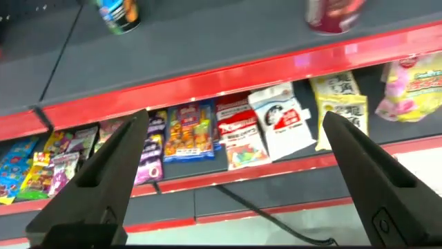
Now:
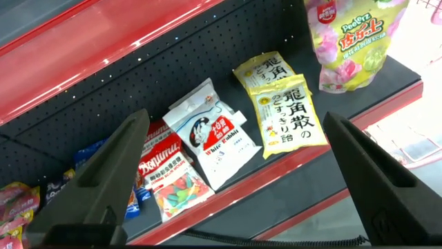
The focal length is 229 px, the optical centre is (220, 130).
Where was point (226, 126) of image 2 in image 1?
[294, 117]
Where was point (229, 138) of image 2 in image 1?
[294, 127]
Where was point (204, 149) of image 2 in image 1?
[274, 129]
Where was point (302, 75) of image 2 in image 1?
[365, 97]
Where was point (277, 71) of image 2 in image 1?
[346, 87]
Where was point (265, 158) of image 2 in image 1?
[316, 149]
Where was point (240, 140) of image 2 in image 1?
[302, 131]
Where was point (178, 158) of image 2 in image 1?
[253, 129]
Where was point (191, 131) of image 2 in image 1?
[266, 113]
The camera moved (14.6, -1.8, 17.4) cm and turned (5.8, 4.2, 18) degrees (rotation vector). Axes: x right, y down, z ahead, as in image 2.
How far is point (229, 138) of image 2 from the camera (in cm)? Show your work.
Match in image 1: (294, 127)
Lens distortion: small
With the camera's turn undone = (294, 127) rotated by (-5.8, -4.2, -18) degrees = (275, 130)
Parallax in x = 275 − 229 = 46 px
Pixels from centre = 275 − 220 = 55 px
Depth = (focal length × move right − pixels from centre × move ahead) ÷ parallax = (229 × 14.6 − 55 × 17.4) ÷ 46 = (3343.4 − 957) ÷ 46 = 2386.4 ÷ 46 = 51.9 cm
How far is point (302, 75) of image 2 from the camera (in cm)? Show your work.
Match in image 1: (365, 97)
Lens distortion: small
With the camera's turn undone = (365, 97) rotated by (-5.8, -4.2, -18) degrees = (328, 83)
Parallax in x = 328 − 302 = 26 px
Pixels from centre = 328 − 220 = 108 px
Depth = (focal length × move right − pixels from centre × move ahead) ÷ parallax = (229 × 14.6 − 108 × 17.4) ÷ 26 = (3343.4 − 1879.2) ÷ 26 = 1464.2 ÷ 26 = 56.3 cm
